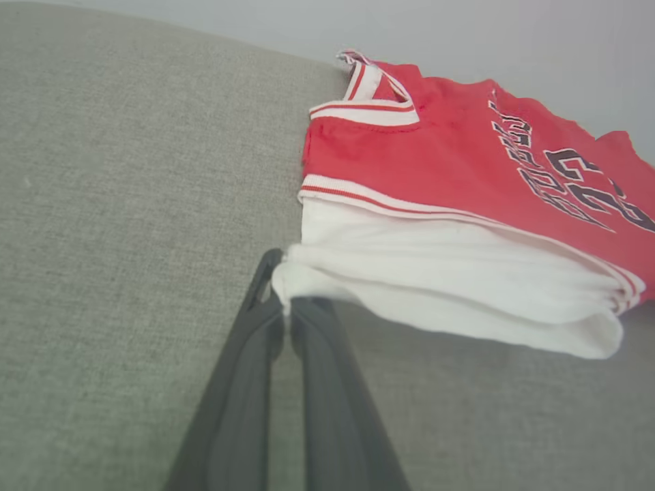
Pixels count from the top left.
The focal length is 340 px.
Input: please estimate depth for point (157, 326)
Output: 128 millimetres
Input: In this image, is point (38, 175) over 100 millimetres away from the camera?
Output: Yes
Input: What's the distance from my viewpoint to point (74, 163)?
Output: 163 millimetres
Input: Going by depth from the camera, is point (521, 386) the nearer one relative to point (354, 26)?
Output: Yes
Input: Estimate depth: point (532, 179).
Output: 252 millimetres
